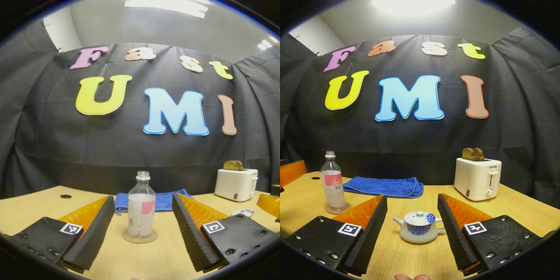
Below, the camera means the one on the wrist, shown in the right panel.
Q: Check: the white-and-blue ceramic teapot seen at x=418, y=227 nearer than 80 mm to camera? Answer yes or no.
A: No
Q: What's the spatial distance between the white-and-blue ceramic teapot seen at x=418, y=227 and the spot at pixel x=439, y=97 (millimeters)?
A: 617 mm
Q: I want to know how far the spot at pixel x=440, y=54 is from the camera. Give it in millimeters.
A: 635 mm
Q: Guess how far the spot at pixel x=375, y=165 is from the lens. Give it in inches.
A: 23.0 in
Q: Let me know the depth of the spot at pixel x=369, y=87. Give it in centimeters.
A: 60.3 cm
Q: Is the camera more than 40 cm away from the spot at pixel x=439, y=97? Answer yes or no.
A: Yes
